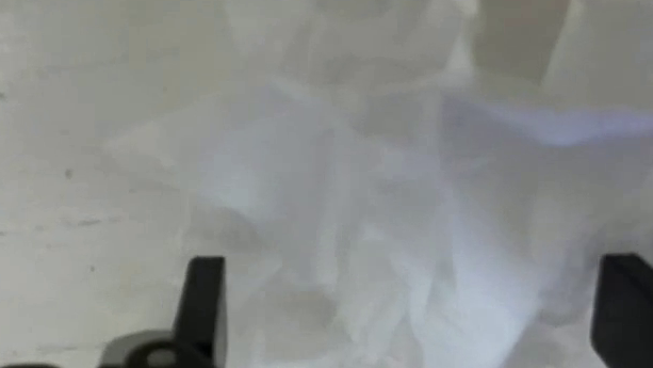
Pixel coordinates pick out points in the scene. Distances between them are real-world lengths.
> Tell me the distance between point <240, 324> and point <314, 283>.
~0.9 inches
> I'd like to know the distance between point <183, 249> and point <264, 4>.
~2.4 inches
> Would you say point <183, 249> lies more than 2.9 inches from where the camera is?
yes
> depth of point <264, 4>
~5.3 inches
